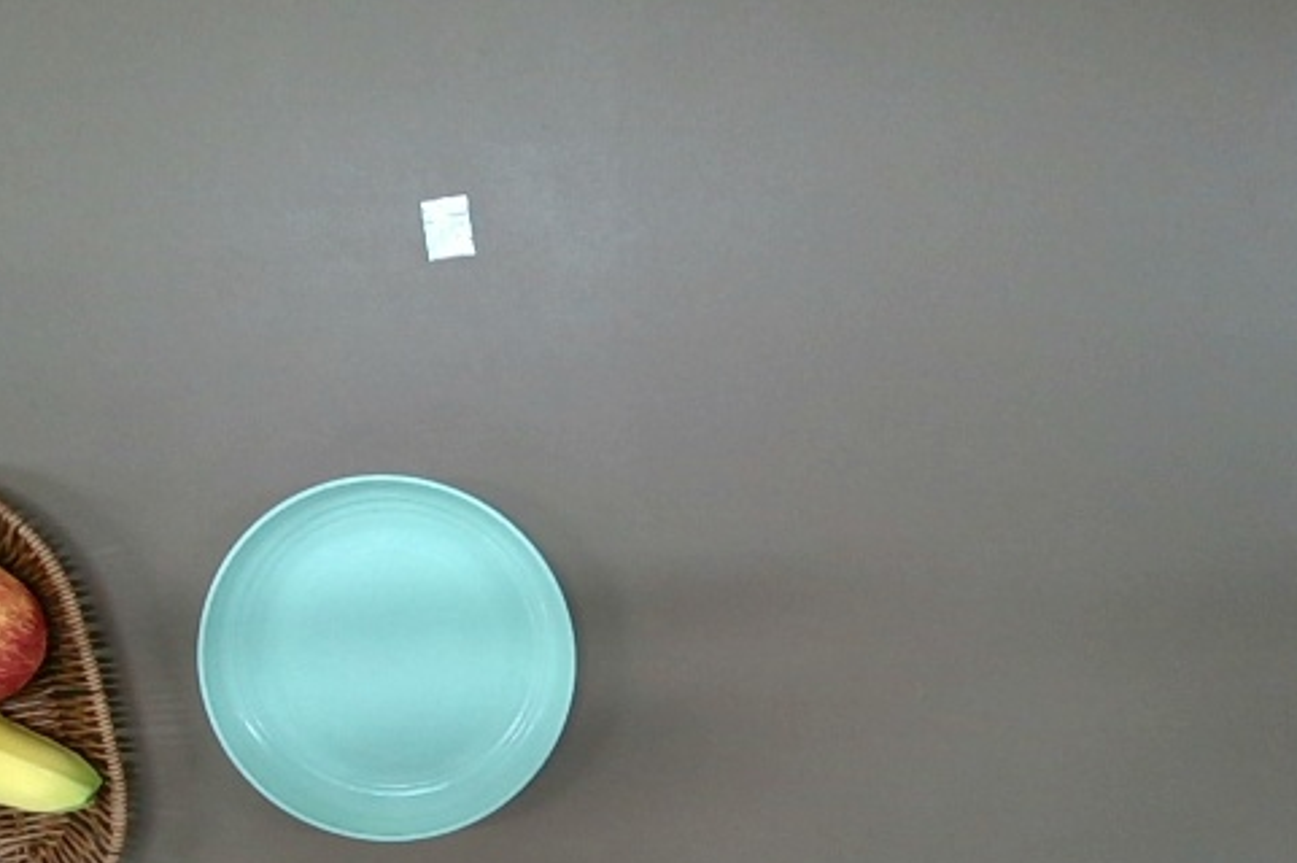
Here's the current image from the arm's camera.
### Taking max over x of the image's centre point and the small white tag located at <443, 214>, which would be picked, the centre or the object?
the centre

### The mint-green plate located at <384, 648> should sit in the middle of the final image. Adding canvas is not allowed, only trimming: which side, left or right?
right

